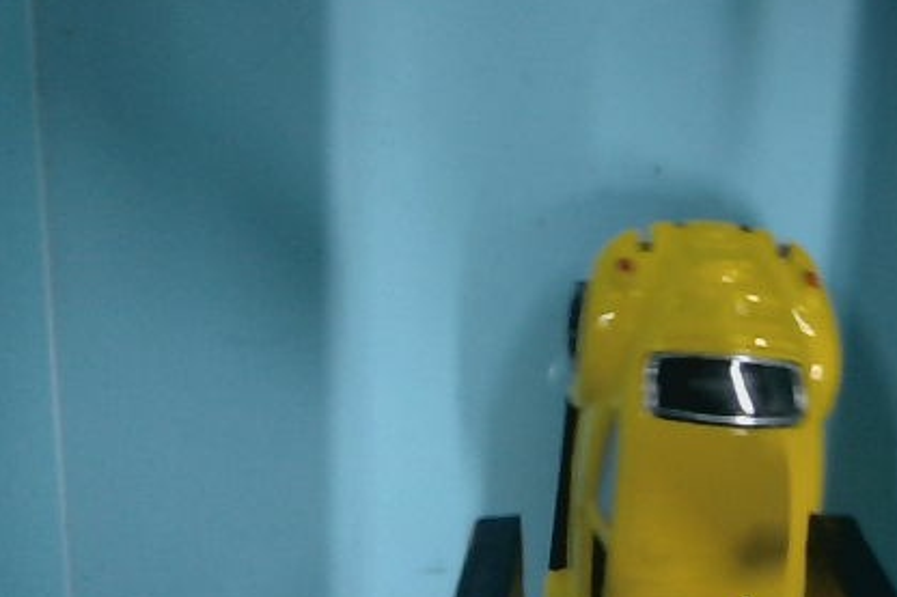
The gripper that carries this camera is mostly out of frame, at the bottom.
Q1. The gripper should point straight at the yellow beetle car. How far must it move in each in-plane direction? No need to be exact. Answer in a sentence.
A1. For the TCP to aim directly at the yellow beetle car, the required in-plane correction is 6 millimetres to the right and 38 millimetres up.

Q2. I want to know how far the yellow beetle car is from the camera. No need to be exact. Answer in a sentence.
A2. The distance from the camera to the yellow beetle car comes out to 158 millimetres.

